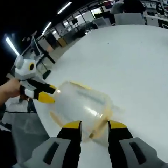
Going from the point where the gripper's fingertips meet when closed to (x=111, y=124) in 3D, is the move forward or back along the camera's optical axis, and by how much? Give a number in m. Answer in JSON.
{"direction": "back", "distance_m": 0.042}

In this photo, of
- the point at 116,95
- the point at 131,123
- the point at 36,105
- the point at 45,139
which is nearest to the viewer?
the point at 131,123

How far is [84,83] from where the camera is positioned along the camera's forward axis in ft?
0.973

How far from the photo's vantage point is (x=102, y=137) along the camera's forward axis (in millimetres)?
149

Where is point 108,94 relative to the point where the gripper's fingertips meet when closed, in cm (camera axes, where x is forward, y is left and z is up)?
(9.0, -4.5, 2.7)

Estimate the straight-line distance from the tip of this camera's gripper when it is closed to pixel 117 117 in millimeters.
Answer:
72

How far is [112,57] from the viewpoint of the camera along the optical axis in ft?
1.004

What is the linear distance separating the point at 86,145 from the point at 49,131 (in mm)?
185

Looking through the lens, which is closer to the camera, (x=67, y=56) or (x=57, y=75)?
(x=57, y=75)

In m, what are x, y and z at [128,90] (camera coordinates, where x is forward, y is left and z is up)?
(0.186, -0.127, -0.017)

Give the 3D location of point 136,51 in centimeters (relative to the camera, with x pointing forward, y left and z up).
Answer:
(25.6, -23.5, 15.8)

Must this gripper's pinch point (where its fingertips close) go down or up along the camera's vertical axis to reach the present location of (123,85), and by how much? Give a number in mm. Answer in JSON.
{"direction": "up", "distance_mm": 55}

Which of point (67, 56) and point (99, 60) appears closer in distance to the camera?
point (99, 60)

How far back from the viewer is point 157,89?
13.1cm

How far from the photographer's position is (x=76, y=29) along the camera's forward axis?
4.024 m

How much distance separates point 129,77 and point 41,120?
44.2 centimetres

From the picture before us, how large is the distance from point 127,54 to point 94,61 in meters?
0.162

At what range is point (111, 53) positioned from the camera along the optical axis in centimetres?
32.5

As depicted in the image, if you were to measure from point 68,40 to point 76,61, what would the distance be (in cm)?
488.3

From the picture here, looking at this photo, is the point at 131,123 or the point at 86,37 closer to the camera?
the point at 131,123

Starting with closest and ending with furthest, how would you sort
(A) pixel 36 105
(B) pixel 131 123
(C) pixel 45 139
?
(B) pixel 131 123, (C) pixel 45 139, (A) pixel 36 105

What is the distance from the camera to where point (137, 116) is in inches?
5.26

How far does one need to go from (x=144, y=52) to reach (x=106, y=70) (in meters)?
0.204

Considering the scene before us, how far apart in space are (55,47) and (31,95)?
569.7cm

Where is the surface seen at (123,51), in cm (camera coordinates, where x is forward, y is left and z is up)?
(29.5, -18.3, 15.8)

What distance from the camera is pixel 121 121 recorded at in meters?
0.150

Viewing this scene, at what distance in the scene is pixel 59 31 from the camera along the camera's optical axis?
162.92 inches
